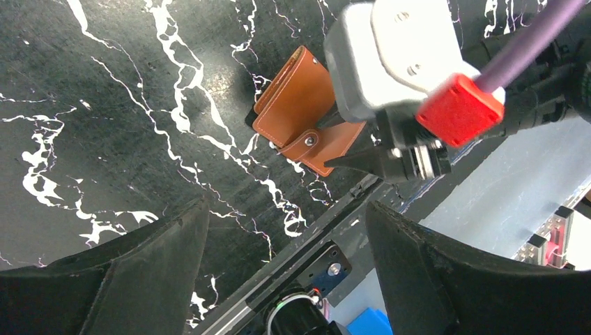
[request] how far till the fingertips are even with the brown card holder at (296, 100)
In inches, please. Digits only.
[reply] 5.3
